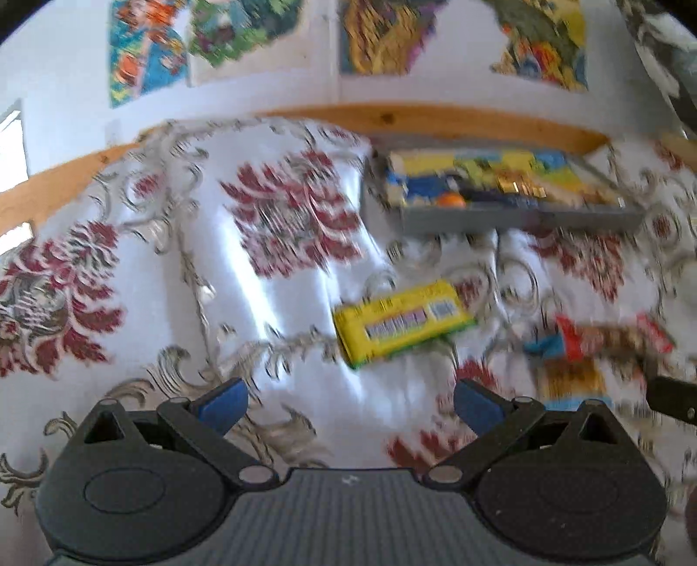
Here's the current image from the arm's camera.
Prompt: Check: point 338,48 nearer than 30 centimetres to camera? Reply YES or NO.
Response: NO

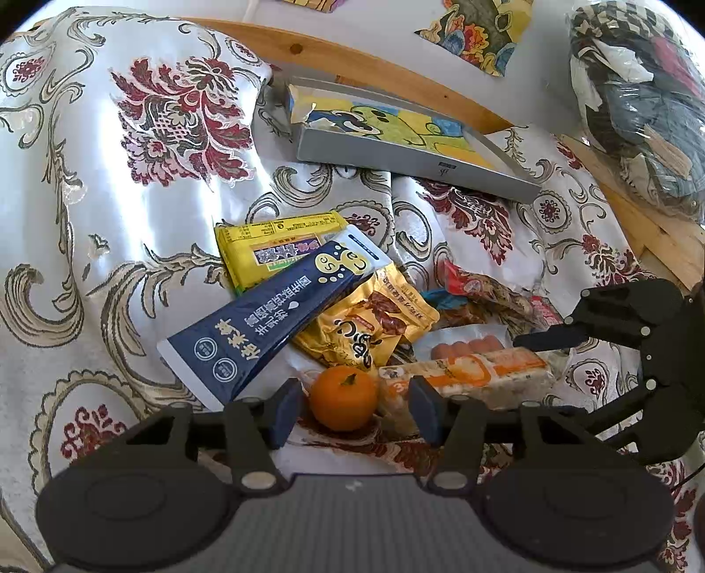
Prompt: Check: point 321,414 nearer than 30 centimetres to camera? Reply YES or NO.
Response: YES

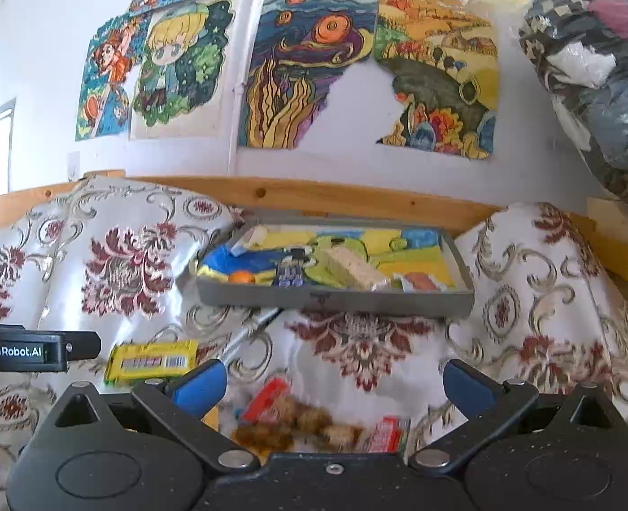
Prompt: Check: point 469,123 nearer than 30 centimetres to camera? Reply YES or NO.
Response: NO

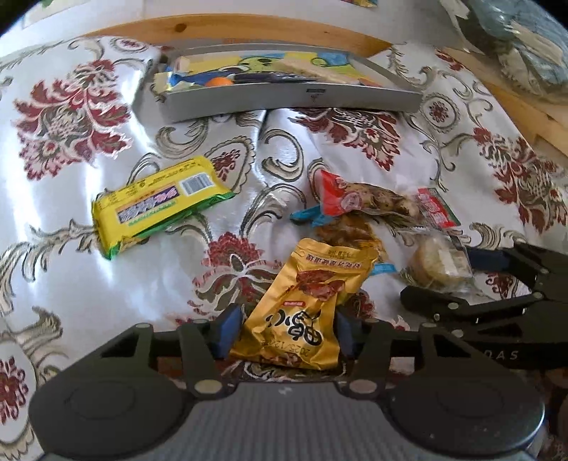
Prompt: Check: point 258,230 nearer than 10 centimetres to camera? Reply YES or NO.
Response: NO

